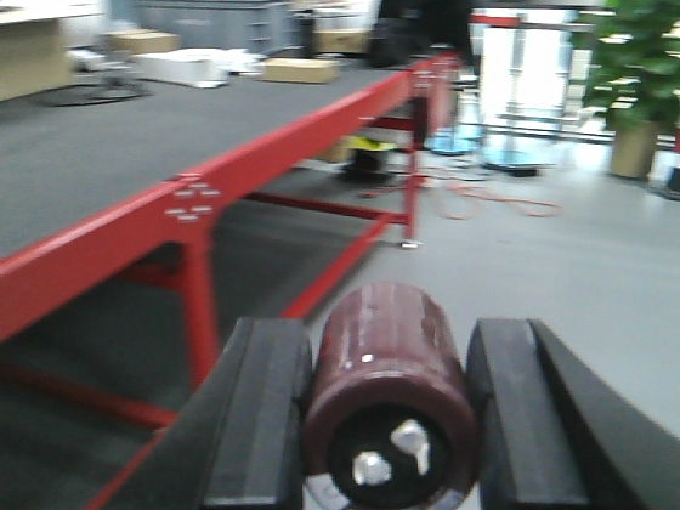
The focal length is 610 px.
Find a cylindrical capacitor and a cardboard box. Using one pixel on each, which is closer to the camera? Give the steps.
Cylindrical capacitor: pixel (390, 428), depth: about 9.9 cm
Cardboard box: pixel (279, 69), depth: about 188.0 cm
Comparison: 9.9 < 188.0
Closer: cylindrical capacitor
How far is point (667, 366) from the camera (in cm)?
166.9
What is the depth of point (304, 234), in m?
2.437
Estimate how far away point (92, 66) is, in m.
1.980
